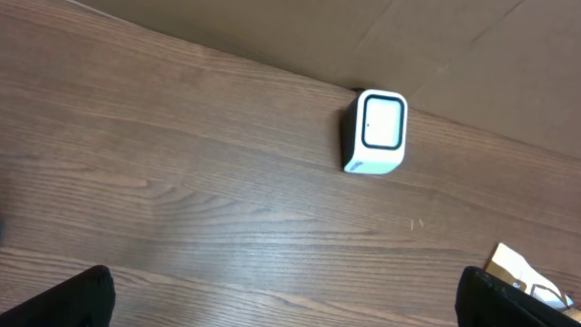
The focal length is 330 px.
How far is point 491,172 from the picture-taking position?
0.662 metres

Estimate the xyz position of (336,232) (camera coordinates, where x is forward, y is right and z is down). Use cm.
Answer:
(52.9, 7.4, 11.2)

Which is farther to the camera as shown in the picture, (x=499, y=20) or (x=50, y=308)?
(x=499, y=20)

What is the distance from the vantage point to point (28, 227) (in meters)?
0.411

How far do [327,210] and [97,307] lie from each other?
0.467 meters

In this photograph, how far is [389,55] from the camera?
1.760 ft

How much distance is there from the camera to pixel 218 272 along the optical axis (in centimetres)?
45.9

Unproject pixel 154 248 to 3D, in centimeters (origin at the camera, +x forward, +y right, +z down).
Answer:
(44.6, -19.1, 11.8)

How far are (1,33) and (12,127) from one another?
0.157 m

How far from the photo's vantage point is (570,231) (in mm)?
673

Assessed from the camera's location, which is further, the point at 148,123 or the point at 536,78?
the point at 536,78

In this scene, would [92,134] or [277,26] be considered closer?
[92,134]

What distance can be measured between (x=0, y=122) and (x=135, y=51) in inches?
8.53

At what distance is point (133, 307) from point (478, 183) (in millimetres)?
635

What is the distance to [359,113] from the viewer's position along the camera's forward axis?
0.517m

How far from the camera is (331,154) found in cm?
57.2

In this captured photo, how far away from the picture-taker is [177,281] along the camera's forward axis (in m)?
0.440

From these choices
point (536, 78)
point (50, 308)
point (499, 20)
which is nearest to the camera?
point (50, 308)

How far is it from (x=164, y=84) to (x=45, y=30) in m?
0.197

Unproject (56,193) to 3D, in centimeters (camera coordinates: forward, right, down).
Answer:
(43.2, -32.0, 4.0)

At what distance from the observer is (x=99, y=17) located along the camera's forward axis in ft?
1.739

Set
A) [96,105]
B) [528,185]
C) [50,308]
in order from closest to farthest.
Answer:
[50,308] < [96,105] < [528,185]
